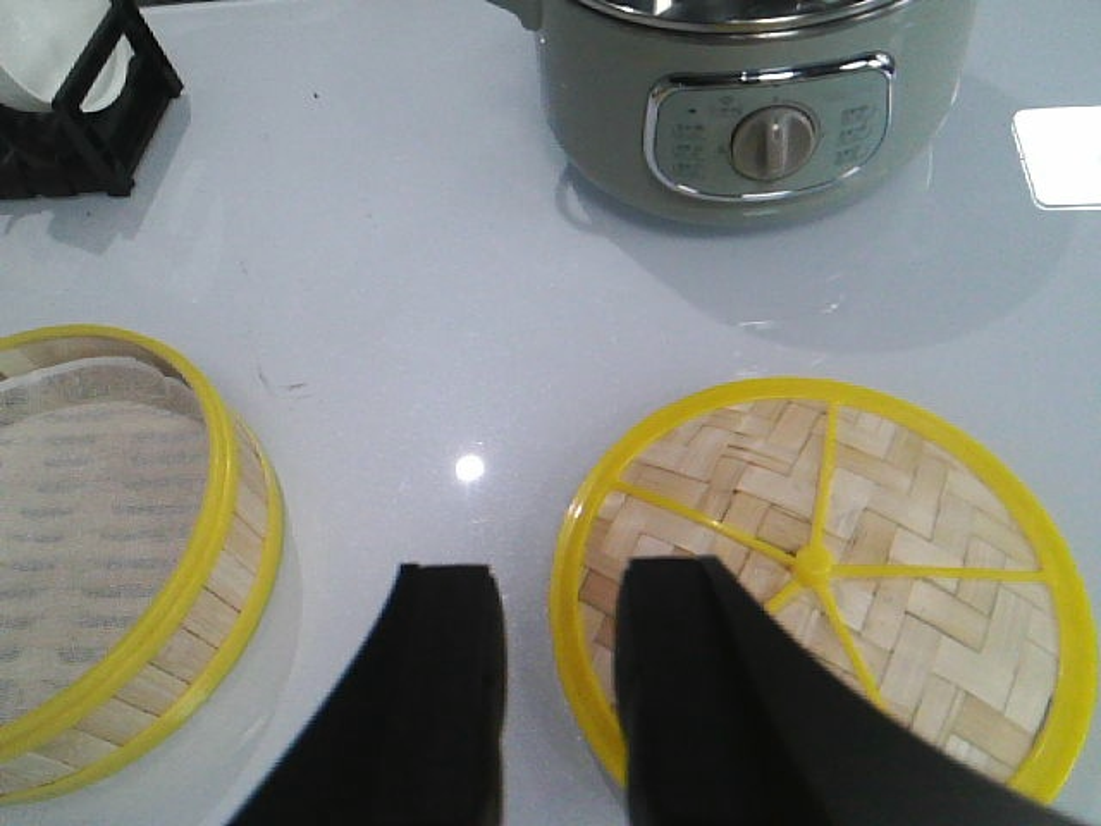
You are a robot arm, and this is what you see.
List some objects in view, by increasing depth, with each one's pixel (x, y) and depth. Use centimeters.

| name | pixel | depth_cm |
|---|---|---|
| round woven bamboo basket | [893, 546] | 34.9 |
| round woven bamboo basket | [141, 518] | 41.2 |
| black rack | [64, 150] | 58.6 |

